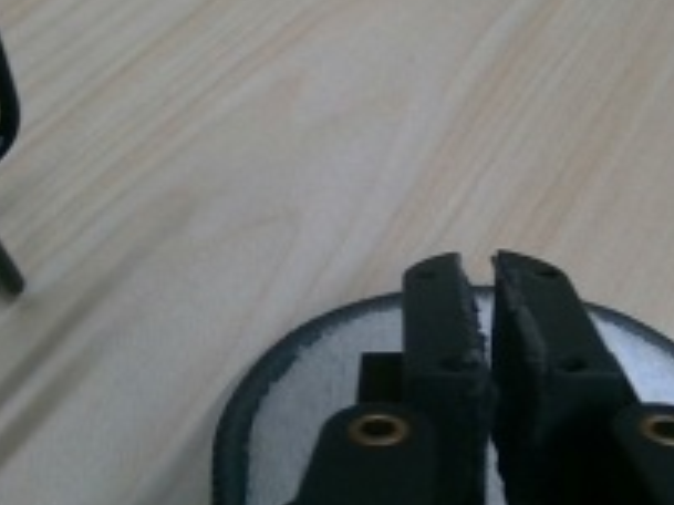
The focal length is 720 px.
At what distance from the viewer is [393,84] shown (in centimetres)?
17.5

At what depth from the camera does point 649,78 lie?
0.599ft

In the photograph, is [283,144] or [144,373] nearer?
[144,373]

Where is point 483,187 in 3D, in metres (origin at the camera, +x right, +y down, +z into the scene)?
(0.034, -0.015, 0.163)

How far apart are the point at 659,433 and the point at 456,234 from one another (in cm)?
9.3

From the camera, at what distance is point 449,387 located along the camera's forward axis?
0.247 ft

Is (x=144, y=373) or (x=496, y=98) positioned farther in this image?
(x=496, y=98)

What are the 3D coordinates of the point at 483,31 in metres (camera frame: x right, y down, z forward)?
(0.038, -0.057, 0.186)

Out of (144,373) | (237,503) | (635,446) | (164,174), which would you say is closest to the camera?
(635,446)

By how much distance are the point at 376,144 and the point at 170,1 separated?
63 millimetres

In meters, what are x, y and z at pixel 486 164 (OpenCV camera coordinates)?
(0.035, -0.020, 0.166)

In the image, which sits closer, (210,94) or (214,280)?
(214,280)

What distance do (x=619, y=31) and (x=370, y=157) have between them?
0.273 ft

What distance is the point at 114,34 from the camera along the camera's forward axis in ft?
0.576

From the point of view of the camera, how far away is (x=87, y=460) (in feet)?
0.428

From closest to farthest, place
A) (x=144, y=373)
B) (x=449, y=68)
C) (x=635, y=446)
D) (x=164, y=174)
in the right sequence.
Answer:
(x=635, y=446) → (x=144, y=373) → (x=164, y=174) → (x=449, y=68)

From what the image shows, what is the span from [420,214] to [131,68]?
0.074m

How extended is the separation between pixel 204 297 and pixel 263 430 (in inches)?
1.74

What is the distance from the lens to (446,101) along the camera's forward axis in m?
0.174

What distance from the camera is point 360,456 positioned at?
0.065 metres

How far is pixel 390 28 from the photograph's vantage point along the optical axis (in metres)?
0.183

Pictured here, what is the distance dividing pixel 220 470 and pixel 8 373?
0.053 m

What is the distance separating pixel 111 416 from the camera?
0.134 metres
